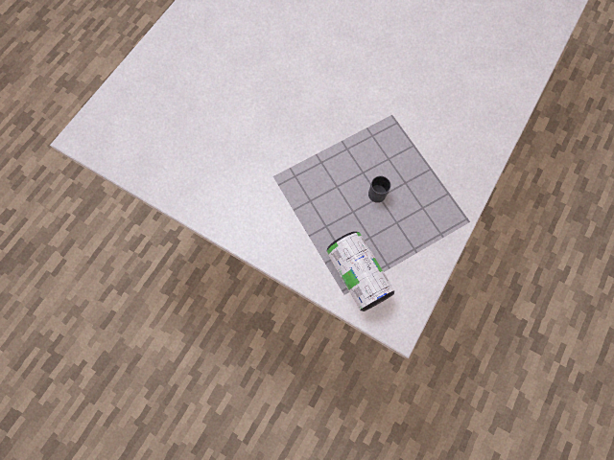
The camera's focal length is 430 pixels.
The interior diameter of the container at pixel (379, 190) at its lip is 0.032 metres.
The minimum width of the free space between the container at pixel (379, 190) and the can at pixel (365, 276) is 0.078 metres.
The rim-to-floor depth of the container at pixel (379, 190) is 0.037 metres.
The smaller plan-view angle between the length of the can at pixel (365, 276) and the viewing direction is 28 deg.
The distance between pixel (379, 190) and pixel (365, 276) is 0.188 metres.
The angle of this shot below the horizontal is 73 deg.
